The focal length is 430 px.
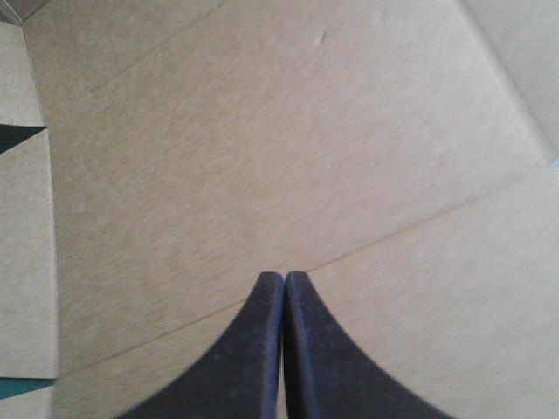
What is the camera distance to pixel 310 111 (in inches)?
15.03

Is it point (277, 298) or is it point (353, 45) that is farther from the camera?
point (353, 45)

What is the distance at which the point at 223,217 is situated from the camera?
34.1 centimetres

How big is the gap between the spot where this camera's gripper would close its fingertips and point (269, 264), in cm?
19.6

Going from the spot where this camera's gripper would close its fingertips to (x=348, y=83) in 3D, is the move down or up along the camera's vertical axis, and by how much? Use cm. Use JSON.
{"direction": "up", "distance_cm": 12.8}

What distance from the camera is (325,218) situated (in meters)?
0.328

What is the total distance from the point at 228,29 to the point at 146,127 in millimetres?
136

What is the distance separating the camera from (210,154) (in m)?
0.371

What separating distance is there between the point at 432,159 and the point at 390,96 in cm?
7.2

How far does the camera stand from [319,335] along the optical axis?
0.085 m

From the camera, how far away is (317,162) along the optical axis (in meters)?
0.353

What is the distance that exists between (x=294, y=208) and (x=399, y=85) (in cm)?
15.0

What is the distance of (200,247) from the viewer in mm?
333

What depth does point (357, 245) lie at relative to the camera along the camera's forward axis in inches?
12.36

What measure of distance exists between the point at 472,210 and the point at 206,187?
0.205 metres

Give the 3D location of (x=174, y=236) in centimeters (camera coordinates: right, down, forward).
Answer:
(-8.2, 3.7, 34.1)

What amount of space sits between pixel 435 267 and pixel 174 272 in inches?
7.44

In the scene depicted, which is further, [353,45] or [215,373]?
[353,45]

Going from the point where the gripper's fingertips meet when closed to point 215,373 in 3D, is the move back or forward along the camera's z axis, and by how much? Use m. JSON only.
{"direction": "back", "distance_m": 0.051}

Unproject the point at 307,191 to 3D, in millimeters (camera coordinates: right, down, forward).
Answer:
(22, 2, 341)

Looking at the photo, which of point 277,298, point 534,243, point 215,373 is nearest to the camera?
point 215,373

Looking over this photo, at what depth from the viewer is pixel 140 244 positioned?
343mm

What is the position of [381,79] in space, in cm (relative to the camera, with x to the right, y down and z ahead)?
(9.2, -9.8, 38.8)

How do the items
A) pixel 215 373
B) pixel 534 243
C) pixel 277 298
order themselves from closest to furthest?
pixel 215 373 < pixel 277 298 < pixel 534 243

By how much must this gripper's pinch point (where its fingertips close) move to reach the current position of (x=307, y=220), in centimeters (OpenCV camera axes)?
(2.0, -0.8, 20.7)

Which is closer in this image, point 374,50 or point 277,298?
point 277,298

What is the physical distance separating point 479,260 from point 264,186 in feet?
0.541
